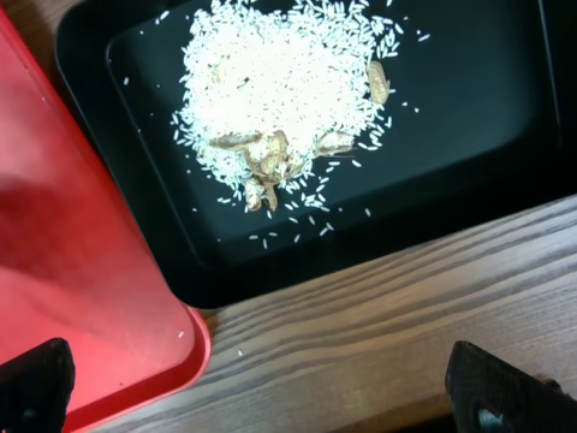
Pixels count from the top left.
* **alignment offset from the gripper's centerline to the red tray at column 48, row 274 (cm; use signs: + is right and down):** -15.9, 9.0
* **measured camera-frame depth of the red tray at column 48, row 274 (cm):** 29.0
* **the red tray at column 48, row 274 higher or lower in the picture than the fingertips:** higher
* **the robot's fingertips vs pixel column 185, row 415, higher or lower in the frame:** higher
